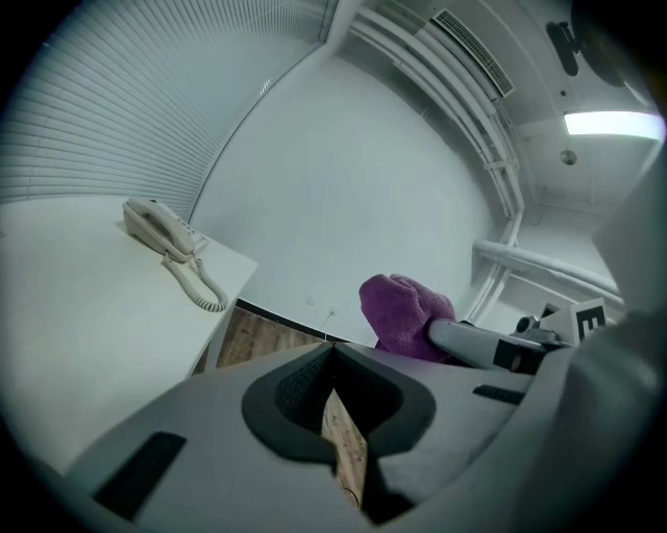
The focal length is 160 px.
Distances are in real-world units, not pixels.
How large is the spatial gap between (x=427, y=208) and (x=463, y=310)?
1.694 m

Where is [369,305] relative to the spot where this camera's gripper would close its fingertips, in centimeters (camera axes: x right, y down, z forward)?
(2.1, -1.8, 2.5)

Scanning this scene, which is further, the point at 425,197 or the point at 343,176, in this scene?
the point at 425,197

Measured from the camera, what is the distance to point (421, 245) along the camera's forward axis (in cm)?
159.9

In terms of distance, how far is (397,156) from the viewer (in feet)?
4.148

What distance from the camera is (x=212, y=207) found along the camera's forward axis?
3.287ft

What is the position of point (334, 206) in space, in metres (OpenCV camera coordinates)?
(-0.024, -0.497, 1.277)

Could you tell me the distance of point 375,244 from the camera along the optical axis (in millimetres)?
1478

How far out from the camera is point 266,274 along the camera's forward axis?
1.311 meters

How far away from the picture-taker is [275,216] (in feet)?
3.859

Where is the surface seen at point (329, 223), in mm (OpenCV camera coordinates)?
(-60, -361, 1315)

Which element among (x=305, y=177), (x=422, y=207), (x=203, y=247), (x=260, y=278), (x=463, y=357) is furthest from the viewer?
(x=422, y=207)

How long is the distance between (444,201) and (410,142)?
0.756m

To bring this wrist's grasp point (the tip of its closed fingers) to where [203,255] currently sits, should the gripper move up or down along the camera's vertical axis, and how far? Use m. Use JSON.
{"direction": "up", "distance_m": 0.081}

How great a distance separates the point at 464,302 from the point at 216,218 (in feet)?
10.625

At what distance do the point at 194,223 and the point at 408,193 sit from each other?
1908mm

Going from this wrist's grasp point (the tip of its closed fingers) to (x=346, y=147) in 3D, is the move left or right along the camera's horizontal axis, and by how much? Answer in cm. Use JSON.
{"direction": "right", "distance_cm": 7.3}

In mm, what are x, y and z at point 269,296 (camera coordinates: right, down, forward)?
(-630, 290, 1388)

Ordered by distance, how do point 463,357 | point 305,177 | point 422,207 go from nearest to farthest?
1. point 463,357
2. point 305,177
3. point 422,207

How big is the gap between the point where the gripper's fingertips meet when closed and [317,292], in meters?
1.418

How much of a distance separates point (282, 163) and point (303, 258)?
797 mm

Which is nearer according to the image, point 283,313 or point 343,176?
point 343,176

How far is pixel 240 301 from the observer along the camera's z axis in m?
1.335

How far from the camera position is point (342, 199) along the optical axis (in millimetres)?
1275

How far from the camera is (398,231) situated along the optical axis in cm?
149.1

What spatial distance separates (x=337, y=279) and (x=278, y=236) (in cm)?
66.4
